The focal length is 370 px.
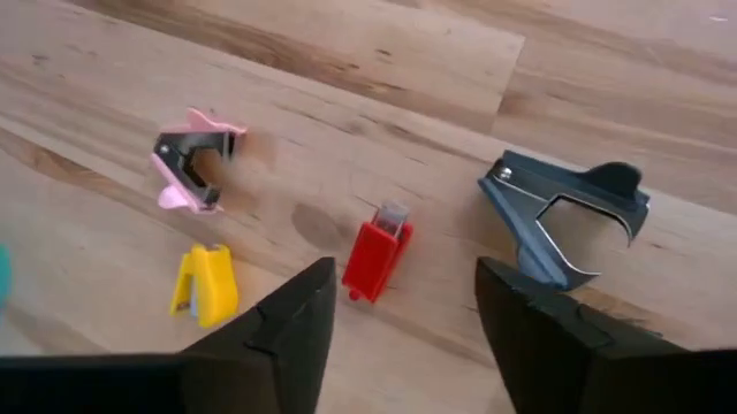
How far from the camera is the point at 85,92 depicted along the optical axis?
220 mm

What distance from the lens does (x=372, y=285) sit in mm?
155

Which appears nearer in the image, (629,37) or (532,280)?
(532,280)

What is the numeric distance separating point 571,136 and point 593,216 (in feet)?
0.110

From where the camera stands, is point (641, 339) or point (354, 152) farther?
point (354, 152)

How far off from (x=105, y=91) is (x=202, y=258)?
0.411 feet

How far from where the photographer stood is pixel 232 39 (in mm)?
192

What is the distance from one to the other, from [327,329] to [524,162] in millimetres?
97

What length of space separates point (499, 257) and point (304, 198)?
9.4 centimetres

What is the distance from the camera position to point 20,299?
0.777 feet

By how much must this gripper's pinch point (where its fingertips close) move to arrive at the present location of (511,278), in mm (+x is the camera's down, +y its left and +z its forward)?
(-2, -22, -21)

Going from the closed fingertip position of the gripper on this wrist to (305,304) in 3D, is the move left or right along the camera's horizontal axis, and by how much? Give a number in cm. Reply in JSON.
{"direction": "left", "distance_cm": 2.5}

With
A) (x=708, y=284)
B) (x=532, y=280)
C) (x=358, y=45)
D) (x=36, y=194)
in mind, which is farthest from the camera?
(x=36, y=194)

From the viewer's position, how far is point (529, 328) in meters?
0.076

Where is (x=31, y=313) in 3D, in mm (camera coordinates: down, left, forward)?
(67, 219, 234)

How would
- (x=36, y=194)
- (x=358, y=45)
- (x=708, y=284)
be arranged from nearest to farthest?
(x=708, y=284) < (x=358, y=45) < (x=36, y=194)

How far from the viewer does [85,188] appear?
221 mm

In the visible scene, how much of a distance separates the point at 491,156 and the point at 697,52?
0.082 meters

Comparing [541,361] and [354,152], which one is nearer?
[541,361]

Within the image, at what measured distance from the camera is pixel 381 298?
171 mm

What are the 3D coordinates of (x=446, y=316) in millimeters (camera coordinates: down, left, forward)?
(48, -31, 163)

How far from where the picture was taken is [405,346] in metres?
0.168

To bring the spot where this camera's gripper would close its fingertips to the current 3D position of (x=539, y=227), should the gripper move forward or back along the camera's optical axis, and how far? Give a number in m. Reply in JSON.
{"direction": "forward", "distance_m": 0.027}

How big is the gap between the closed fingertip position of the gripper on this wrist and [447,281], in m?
0.060

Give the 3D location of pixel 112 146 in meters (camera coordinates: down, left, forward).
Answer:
(-0.036, 0.154, 0.215)

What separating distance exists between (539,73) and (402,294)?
0.111 meters

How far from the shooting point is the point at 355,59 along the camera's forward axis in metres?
0.174
